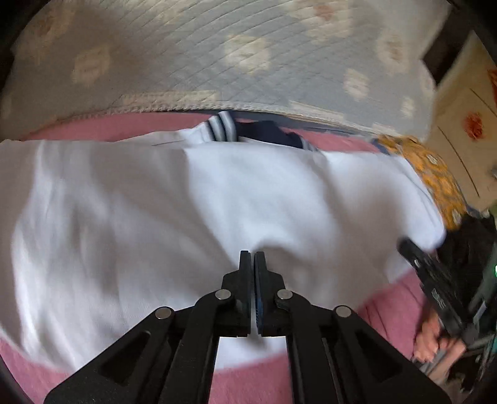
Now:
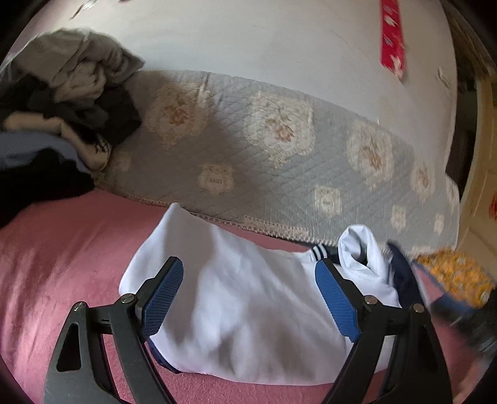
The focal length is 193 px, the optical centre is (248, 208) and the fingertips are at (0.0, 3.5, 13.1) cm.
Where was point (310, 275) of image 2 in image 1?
[196, 169]
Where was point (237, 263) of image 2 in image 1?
[48, 194]
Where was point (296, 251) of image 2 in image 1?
[185, 128]
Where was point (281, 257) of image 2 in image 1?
[145, 148]
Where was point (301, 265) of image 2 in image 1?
[183, 153]
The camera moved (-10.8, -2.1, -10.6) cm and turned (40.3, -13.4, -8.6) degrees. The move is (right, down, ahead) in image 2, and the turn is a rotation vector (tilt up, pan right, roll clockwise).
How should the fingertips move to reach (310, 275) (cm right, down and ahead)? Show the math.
In image 1: (196, 169)
Lens distortion: too large to triangulate
Depth ≈ 26.7 cm
Right of the camera ≈ 9.4 cm
Down from the camera ≈ 10.2 cm
From the fingertips = (right, down, depth) - fingertips = (9.4, 10.2, 26.7) - (0.0, 3.5, 13.1) = (9.4, 6.7, 13.6) cm
Between the fingers? no
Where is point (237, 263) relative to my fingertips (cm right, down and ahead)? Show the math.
In image 1: (48, 194)
Lens distortion: too large to triangulate
Depth ≈ 19.3 cm
Right of the camera ≈ -1.1 cm
Down from the camera ≈ 5.7 cm
From the fingertips = (right, down, depth) - fingertips = (-1.1, 5.7, 19.3) - (0.0, 3.5, 13.1) = (-1.1, 2.2, 6.2) cm
Between the fingers? no
